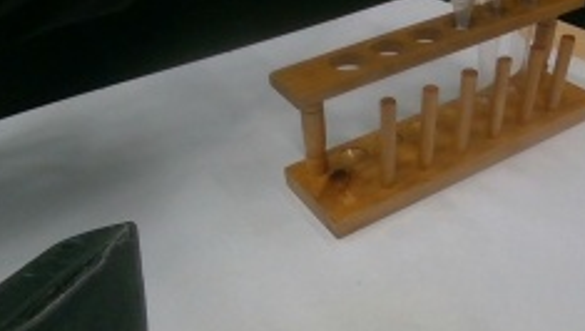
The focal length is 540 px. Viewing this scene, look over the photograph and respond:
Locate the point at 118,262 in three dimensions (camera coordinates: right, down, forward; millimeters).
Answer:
(-26, 15, 83)

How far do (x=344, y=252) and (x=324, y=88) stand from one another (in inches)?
3.76

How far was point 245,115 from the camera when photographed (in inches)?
18.03

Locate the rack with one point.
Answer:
[441,103]

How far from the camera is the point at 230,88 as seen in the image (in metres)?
0.502

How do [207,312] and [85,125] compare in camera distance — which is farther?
[85,125]

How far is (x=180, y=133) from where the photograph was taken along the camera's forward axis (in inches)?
17.61

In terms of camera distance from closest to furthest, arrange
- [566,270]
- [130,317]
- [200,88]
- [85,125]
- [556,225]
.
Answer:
[130,317]
[566,270]
[556,225]
[85,125]
[200,88]

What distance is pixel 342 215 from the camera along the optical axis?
32.1cm

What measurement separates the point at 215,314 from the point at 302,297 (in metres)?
0.047

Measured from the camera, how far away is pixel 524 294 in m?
0.273

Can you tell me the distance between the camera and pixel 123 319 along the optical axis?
83 mm

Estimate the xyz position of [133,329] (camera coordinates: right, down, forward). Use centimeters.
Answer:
(-2.5, 2.6, 8.7)

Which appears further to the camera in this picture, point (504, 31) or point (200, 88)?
point (200, 88)

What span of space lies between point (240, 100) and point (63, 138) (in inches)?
5.74

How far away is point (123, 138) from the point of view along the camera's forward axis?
450mm

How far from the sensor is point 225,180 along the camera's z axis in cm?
38.8

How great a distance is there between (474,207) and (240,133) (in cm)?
19.4

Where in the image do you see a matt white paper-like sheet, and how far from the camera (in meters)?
(421, 327), 0.265 meters
